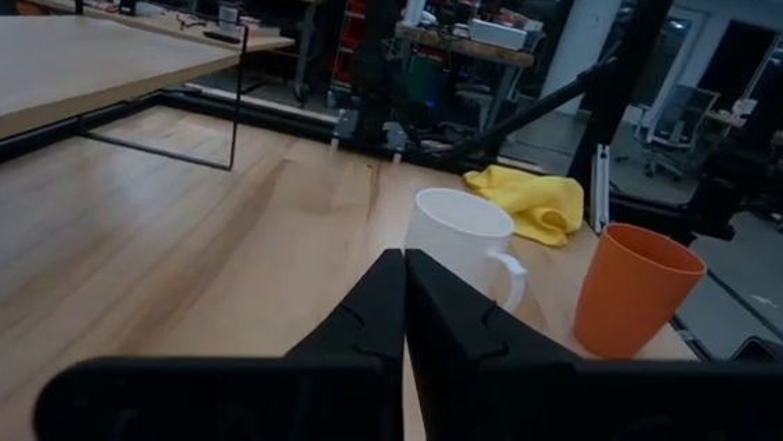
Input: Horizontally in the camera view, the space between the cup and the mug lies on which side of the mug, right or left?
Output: Right.
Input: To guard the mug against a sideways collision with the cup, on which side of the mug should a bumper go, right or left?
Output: Right.
